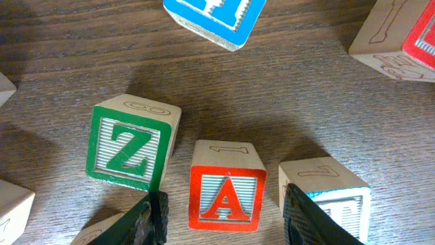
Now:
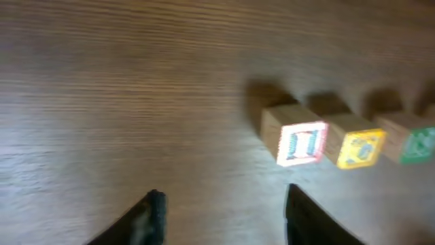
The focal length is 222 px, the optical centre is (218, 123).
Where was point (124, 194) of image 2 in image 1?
out of view
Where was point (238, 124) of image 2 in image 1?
out of view
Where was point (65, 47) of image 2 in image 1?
out of view
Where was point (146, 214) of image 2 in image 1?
on the gripper
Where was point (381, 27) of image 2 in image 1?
out of view
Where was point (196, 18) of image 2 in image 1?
out of view
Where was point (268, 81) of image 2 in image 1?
out of view
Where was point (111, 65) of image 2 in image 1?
out of view
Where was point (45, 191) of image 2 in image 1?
out of view
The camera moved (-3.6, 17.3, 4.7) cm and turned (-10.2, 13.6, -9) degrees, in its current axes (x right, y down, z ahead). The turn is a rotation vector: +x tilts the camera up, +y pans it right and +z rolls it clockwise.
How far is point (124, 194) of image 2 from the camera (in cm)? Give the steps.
Match in image 1: out of view, so can't triangulate
Estimated depth ≈ 16.9 cm
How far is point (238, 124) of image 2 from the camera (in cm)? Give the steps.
Match in image 1: out of view, so can't triangulate
Estimated depth ≈ 16.1 cm
